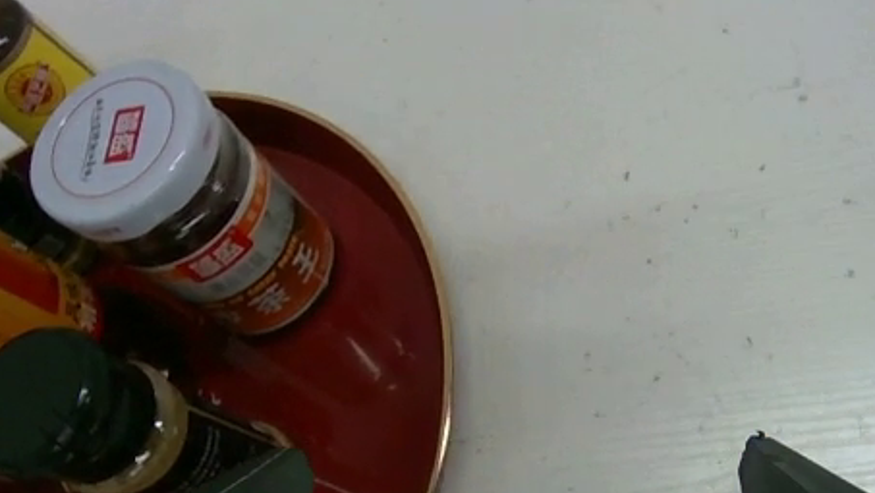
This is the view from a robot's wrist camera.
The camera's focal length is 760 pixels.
Q1. Measure the width of the white-lidded jar at x=140, y=163 from the image. In centimetres, please.
A1. Roughly 6 cm.

Q2. Which is further into the scene, the black-capped bottle at x=84, y=418 or the white-lidded jar at x=140, y=163?
A2. The white-lidded jar.

